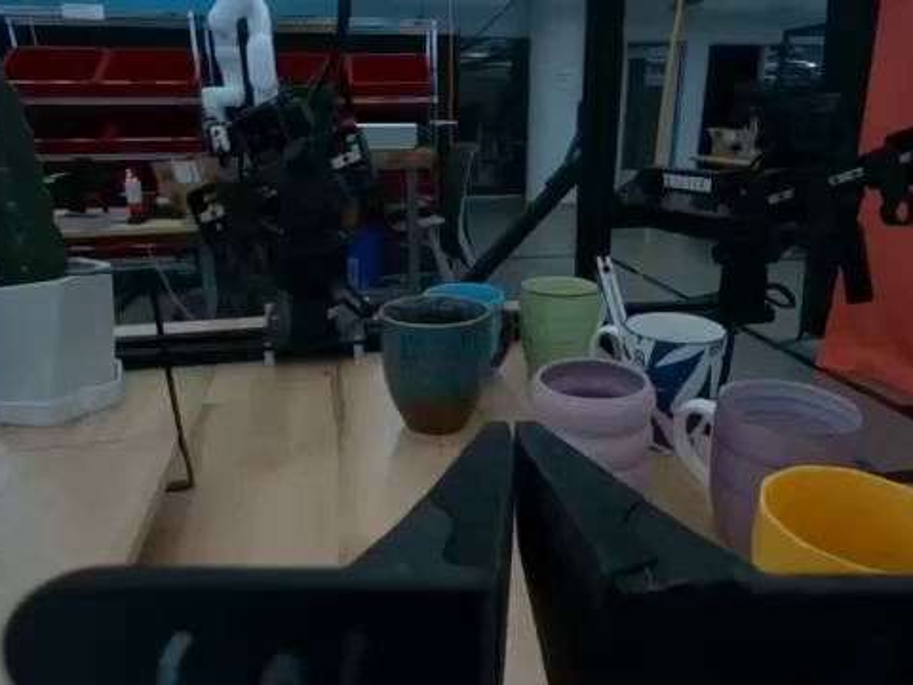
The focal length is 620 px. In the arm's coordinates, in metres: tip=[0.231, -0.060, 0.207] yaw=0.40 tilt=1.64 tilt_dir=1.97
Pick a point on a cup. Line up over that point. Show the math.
Cup: at (847, 522)
Going straight down, the gripper lands: below the image
Error right in the image ≈ 0.196 m
Error up in the image ≈ 0.192 m
Image right, in the arm's axes = (cos(yaw), sin(yaw)) = (cos(0.40), sin(0.40)) = (0.921, 0.389)
Image up, in the arm's axes = (-sin(yaw), cos(yaw)) = (-0.389, 0.921)
Move = error right × image right + error up × image up = 0.196 × (0.921, 0.389) + 0.192 × (-0.389, 0.921) = (0.106, 0.253) m
Goal = tip + move = (0.231, -0.060) + (0.106, 0.253) = (0.337, 0.193) m
Distance to move = √(0.106² + 0.253²) = 0.274 m
Lined up before the move (within 0.02 m)? 0.274 ≥ 0.02, so no
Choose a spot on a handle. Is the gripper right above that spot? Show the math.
Handle: at (699, 408)
Going straight down, the gripper lands: below the image
Error right in the image ≈ 0.157 m
Error up in the image ≈ 0.312 m
Image right, in the arm's axes = (cos(yaw), sin(yaw)) = (cos(0.40), sin(0.40)) = (0.921, 0.389)
Image up, in the arm's axes = (-sin(yaw), cos(yaw)) = (-0.389, 0.921)
Move = error right × image right + error up × image up = 0.157 × (0.921, 0.389) + 0.312 × (-0.389, 0.921) = (0.023, 0.348) m
Goal = tip + move = (0.231, -0.060) + (0.023, 0.348) = (0.254, 0.288) m
Distance to move = √(0.023² + 0.348²) = 0.349 m
Lined up (within 0.02 m)? 0.349 ≥ 0.02, so no
